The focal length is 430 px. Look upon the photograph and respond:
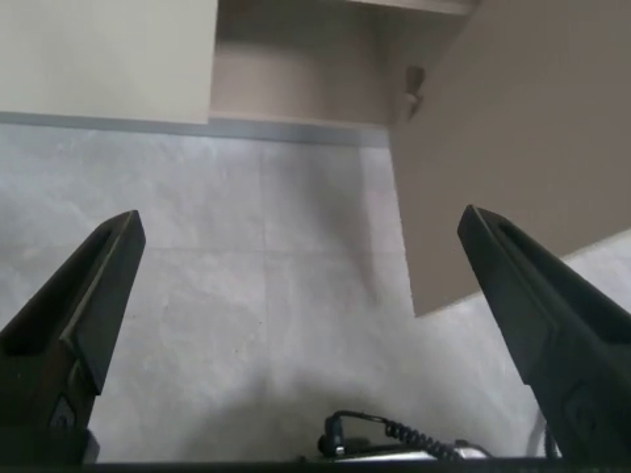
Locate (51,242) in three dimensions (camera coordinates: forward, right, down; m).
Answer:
(0.743, -0.486, 0.011)

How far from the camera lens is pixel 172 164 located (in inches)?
34.96

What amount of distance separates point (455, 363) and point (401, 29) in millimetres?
684

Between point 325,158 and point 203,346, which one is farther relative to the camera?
point 325,158

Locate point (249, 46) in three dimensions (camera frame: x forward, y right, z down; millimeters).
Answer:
(871, -138, -389)

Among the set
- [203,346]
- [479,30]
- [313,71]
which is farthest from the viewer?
[313,71]

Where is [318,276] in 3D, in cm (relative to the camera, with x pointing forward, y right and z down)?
(88.1, 0.4, 8.2)

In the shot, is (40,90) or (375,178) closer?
(40,90)

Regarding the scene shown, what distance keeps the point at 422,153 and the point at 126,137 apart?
60.1 cm

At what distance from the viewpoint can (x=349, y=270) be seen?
907 millimetres

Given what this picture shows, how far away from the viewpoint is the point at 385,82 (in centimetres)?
93.6

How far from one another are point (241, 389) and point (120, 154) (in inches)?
21.03

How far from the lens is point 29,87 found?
662 millimetres

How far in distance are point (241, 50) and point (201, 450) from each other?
0.752m

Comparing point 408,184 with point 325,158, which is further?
point 325,158

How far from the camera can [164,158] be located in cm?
88.7

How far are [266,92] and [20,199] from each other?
0.513m

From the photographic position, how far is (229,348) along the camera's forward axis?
768 millimetres

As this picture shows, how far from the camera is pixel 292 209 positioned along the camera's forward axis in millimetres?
928

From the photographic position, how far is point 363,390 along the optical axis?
2.657ft

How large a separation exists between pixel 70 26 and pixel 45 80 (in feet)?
0.428

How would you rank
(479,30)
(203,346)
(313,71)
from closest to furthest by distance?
(479,30) < (203,346) < (313,71)

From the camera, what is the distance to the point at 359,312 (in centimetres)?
87.6
